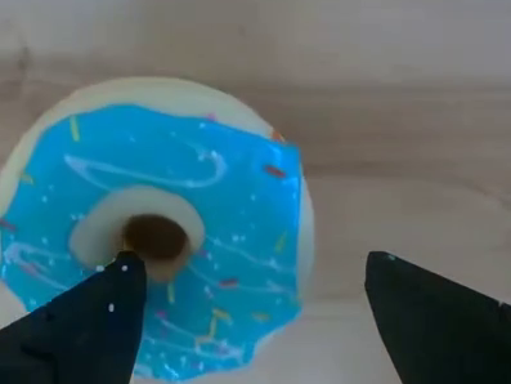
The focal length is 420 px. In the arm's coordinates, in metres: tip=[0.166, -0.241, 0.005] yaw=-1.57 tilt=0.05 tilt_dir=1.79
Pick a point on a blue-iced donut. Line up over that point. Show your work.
Blue-iced donut: at (117, 147)
Where the gripper would land: (257, 267)
Gap right in the picture ≈ -0.031 m
Gap up in the picture ≈ 0.034 m
Picture right, in the arm's axes = (cos(yaw), sin(yaw)) = (cos(-1.57), sin(-1.57)) = (0.001, -1.000)
Picture up, in the arm's axes = (-sin(yaw), cos(yaw)) = (1.000, 0.001)
Move = gap right · picture right + gap up · picture up = -0.031 · (0.001, -1.000) + 0.034 · (1.000, 0.001) = (0.034, 0.031) m
Goal = tip + move = (0.166, -0.241) + (0.034, 0.031) = (0.200, -0.210) m
Length of the move = √(0.034² + 0.031²) = 0.046 m
Lined up to begin with (within 0.02 m)? 0.046 ≥ 0.02, so no
